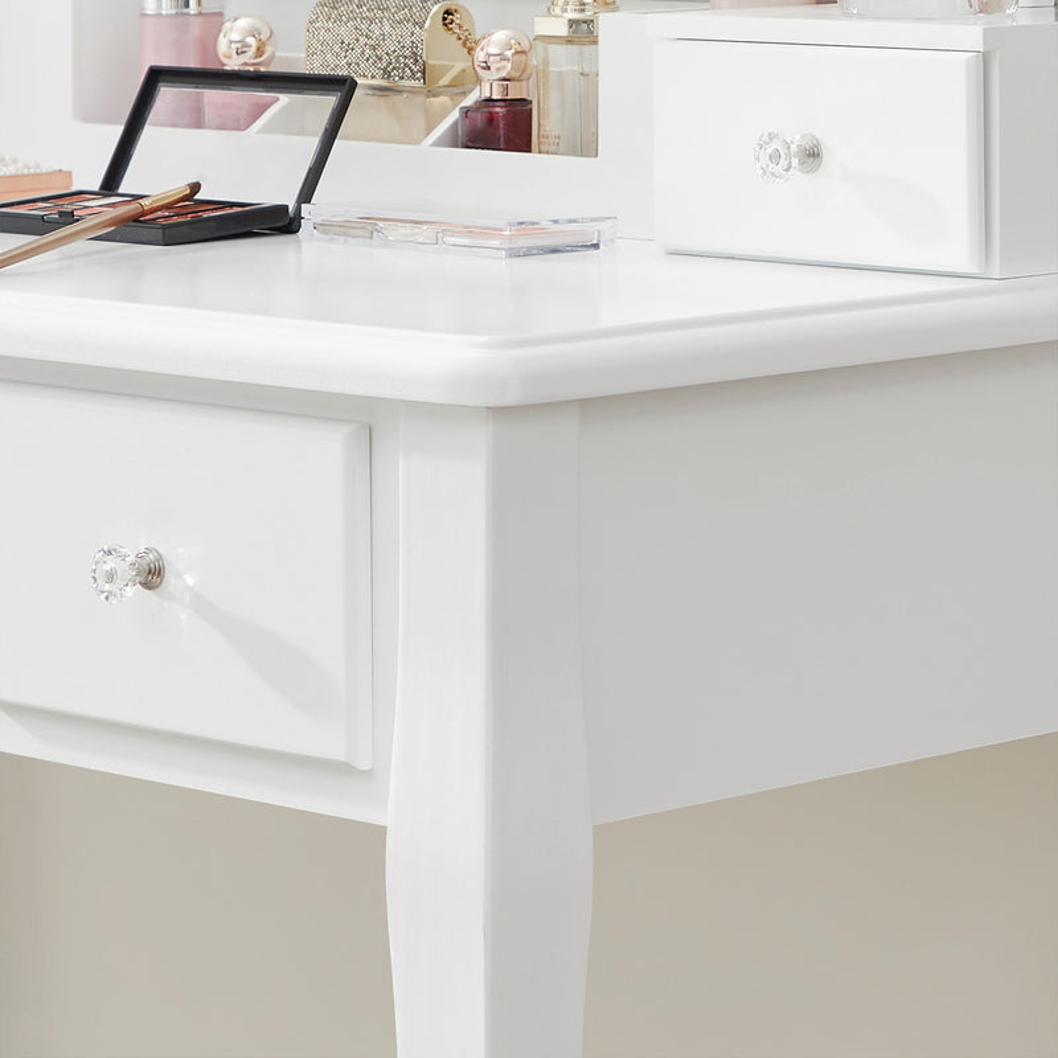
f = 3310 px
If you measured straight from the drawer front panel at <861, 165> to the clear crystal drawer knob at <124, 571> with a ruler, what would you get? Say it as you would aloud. thirty-four centimetres
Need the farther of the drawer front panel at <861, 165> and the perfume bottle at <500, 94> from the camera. the perfume bottle
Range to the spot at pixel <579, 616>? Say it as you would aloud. one hundred twenty-one centimetres
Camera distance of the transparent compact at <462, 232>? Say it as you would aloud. one hundred thirty-nine centimetres
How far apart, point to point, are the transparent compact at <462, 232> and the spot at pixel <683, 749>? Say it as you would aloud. twenty-seven centimetres
